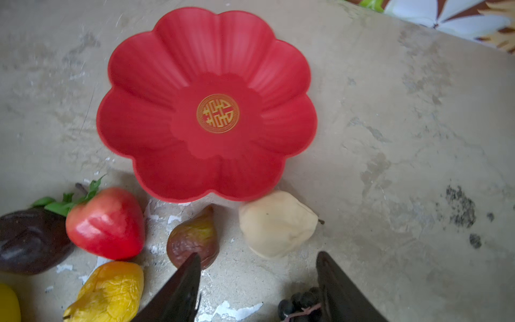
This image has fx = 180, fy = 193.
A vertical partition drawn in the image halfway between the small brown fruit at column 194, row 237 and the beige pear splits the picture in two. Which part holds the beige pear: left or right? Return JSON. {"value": "right"}
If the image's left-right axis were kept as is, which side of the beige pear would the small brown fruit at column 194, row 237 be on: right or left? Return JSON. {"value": "left"}
